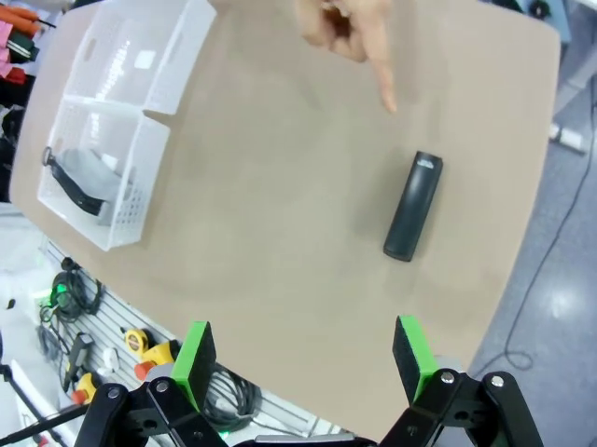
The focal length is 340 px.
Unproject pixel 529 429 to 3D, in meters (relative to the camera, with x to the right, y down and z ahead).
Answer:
(0.067, 0.058, 0.070)

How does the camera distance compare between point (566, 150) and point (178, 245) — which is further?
point (566, 150)

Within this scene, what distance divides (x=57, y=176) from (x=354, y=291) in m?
0.513

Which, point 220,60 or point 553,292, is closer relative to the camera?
point 220,60

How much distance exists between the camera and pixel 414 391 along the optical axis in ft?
0.359

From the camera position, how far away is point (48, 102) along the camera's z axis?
0.671 m

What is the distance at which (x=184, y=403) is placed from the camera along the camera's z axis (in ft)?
0.310

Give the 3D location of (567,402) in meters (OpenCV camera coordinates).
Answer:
(1.124, 0.720, 0.954)

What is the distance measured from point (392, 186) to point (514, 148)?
6.05 inches

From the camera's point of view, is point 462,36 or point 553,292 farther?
point 553,292

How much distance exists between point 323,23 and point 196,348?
0.850ft

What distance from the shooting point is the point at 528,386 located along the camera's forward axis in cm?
103.3

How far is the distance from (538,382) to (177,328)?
1344 millimetres

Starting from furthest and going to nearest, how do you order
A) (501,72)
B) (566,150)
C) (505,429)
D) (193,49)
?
(566,150), (193,49), (501,72), (505,429)

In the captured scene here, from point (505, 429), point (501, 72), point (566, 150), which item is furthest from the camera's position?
point (566, 150)

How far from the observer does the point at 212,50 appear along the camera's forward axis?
0.468 metres

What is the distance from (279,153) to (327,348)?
256mm

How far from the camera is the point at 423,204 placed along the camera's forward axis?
0.325 m

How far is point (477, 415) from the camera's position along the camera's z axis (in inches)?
3.65

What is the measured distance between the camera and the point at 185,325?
0.492 m

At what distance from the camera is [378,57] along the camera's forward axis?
24.6 cm

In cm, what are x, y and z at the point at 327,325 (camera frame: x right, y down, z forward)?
(3.6, 11.7, 40.7)

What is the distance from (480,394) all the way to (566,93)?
1050 millimetres
